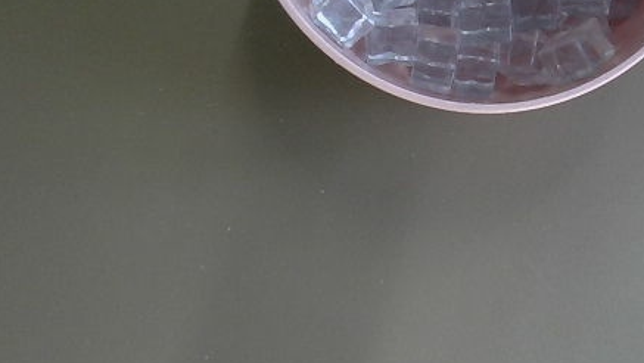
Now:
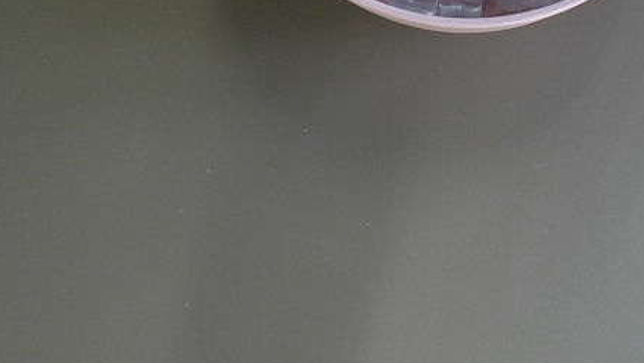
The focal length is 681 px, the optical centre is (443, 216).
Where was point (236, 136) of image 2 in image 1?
[256, 196]
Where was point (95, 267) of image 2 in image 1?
[117, 320]
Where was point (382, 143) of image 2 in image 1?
[396, 205]
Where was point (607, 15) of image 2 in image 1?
[612, 85]
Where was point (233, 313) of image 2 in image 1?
out of view
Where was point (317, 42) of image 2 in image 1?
[336, 107]
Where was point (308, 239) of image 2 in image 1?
[324, 296]
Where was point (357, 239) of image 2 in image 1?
[370, 296]
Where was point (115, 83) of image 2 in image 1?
[142, 144]
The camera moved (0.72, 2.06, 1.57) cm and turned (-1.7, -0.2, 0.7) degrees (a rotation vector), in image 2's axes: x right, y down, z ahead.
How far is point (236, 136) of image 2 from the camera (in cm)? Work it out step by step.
Match in image 1: (256, 196)
Lens distortion: small
Without the rotation = (256, 196) rotated by (1.7, 0.2, -0.7) degrees = (258, 178)
Shift in y = 178 - 136 = 42 px
Pixels from centre = 178 - 216 = -38 px
Depth = (focal length × move down - pixels from centre × move ahead) / shift = (681 × 2.06 - (-38) × 1.57) / 42 = (1402.86 - (-59.66)) / 42 = 1462.52 / 42 = 34.8 cm
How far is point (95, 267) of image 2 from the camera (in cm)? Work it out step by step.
Match in image 1: (117, 320)
Lens distortion: small
Without the rotation = (117, 320) rotated by (1.7, 0.2, -0.7) degrees = (122, 303)
Shift in y = 303 - 267 = 36 px
Pixels from centre = 303 - 216 = 87 px
Depth = (focal length × move down - pixels from centre × move ahead) / shift = (681 × 2.06 - 87 × 1.57) / 36 = (1402.86 - 136.59) / 36 = 1266.27 / 36 = 35.2 cm
